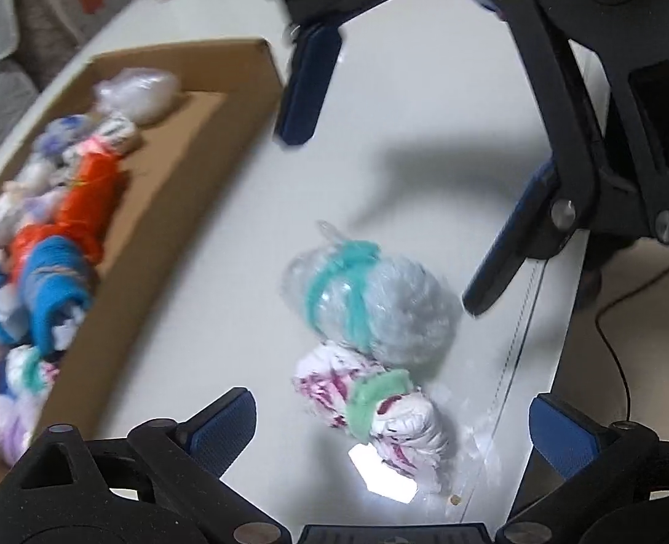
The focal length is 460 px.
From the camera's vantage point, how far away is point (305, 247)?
0.764 ft

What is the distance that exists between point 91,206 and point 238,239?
11.8 cm

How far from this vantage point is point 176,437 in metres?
0.100

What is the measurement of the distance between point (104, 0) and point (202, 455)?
5.563ft

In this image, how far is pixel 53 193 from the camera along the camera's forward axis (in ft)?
0.980

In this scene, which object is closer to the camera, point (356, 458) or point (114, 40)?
point (356, 458)

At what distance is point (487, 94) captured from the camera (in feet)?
0.836

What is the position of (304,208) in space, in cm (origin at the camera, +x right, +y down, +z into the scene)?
(-1.7, -3.4, 24.5)

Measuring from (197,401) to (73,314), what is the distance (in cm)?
8.4

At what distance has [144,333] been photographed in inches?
9.28

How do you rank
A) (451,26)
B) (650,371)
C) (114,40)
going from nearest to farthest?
(451,26)
(114,40)
(650,371)

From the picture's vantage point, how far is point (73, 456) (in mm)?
78

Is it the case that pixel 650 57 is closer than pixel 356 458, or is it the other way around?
pixel 650 57

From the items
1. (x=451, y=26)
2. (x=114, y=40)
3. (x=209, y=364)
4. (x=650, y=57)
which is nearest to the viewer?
(x=650, y=57)

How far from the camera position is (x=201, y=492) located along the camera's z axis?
74 millimetres

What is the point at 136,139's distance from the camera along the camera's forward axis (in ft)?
1.046

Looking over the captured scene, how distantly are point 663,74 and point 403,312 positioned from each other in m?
0.114

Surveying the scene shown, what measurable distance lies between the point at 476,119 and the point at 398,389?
6.61 inches

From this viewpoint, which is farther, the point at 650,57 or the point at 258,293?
the point at 258,293

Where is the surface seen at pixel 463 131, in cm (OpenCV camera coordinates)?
(7.1, -8.0, 24.4)

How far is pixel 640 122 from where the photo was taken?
0.253 feet

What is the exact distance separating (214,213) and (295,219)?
5.3cm

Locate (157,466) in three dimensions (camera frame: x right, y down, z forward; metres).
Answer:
(-0.037, 0.038, 0.082)
